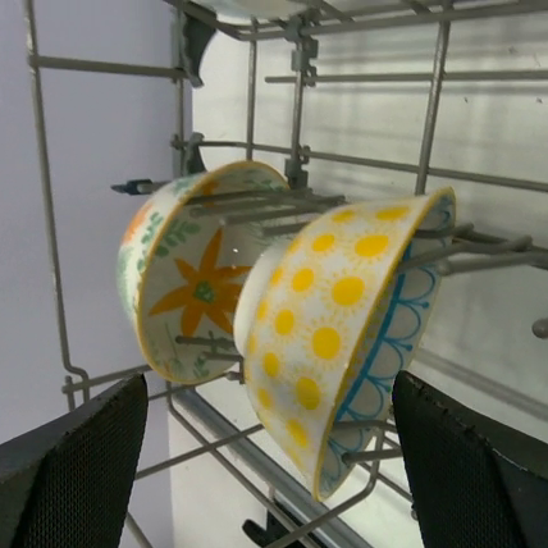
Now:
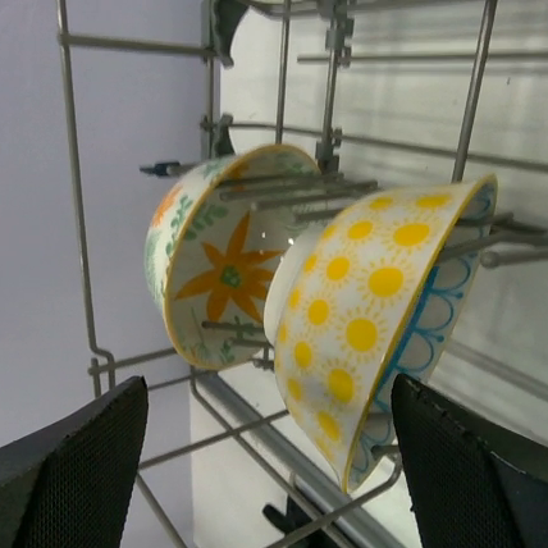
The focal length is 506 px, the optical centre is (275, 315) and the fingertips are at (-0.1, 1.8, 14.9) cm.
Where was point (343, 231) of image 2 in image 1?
[308, 243]
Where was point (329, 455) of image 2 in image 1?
[299, 462]
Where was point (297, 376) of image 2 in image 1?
[266, 386]
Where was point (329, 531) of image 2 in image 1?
[307, 543]
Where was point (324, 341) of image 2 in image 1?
[291, 350]
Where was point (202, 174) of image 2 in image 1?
[172, 191]
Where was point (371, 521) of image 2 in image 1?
[349, 532]
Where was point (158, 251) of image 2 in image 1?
[129, 267]
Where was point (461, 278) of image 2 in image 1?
[426, 288]
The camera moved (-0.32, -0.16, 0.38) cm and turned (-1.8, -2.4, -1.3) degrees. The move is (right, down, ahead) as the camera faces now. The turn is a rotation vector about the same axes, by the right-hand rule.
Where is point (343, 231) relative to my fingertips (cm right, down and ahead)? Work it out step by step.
In image 1: (308, 243)
Lens distortion: small
With the camera's turn undone = (308, 243) rotated by (1.8, 2.4, 1.3) degrees = (331, 227)
Shift in x = 331 - 343 = -12 px
Pixels from centre = 331 - 275 = 56 px
Depth = (focal length × move right - pixels from centre × move ahead) / shift = (506 × (-0.32) - 56 × 0.38) / (-12) = (-161.92 - 21.28) / (-12) = -183.2 / (-12) = 15.3 cm
Right of the camera = (x - centre x) × depth / focal length = (343 - 275) × 15.3 / 506 = 2.1 cm
Down from the camera = (y - centre y) × depth / focal length = (231 - 315) × 15.3 / 506 = -2.5 cm
From the fingertips = (right, down, depth) - fingertips = (2.1, -2.5, 15.3) - (-0.1, 1.8, 14.9) = (2.2, -4.3, 0.4) cm
Would the fingertips close on that exact spot? no
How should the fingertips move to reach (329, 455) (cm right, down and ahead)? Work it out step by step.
In image 1: (299, 462)
Lens distortion: small
With the camera's turn undone = (299, 462) rotated by (1.8, 2.4, 1.3) degrees = (317, 446)
Shift in x = 317 - 329 = -12 px
Pixels from centre = 317 - 275 = 42 px
Depth = (focal length × move right - pixels from centre × move ahead) / shift = (506 × (-0.32) - 42 × 0.38) / (-12) = (-161.92 - 15.96) / (-12) = -177.88 / (-12) = 14.8 cm
Right of the camera = (x - centre x) × depth / focal length = (329 - 275) × 14.8 / 506 = 1.6 cm
Down from the camera = (y - centre y) × depth / focal length = (455 - 315) × 14.8 / 506 = 4.1 cm
From the fingertips = (right, down, depth) - fingertips = (1.6, 4.1, 14.8) - (-0.1, 1.8, 14.9) = (1.7, 2.3, -0.1) cm
Would the fingertips close on that exact spot? maybe
